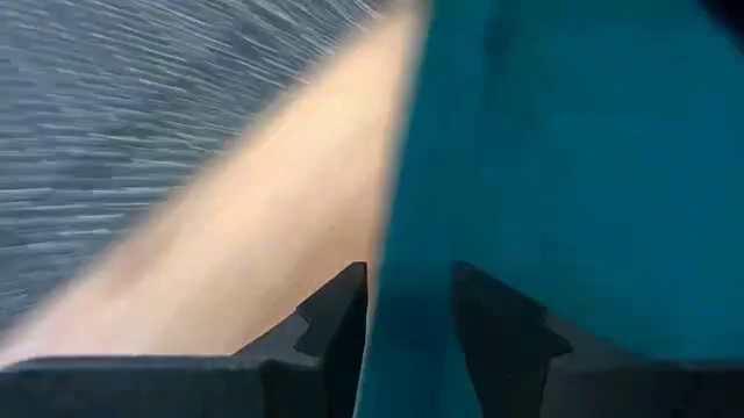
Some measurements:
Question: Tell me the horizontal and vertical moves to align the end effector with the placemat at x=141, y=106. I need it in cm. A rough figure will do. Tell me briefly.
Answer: Jog 8 centimetres left and 5 centimetres up.

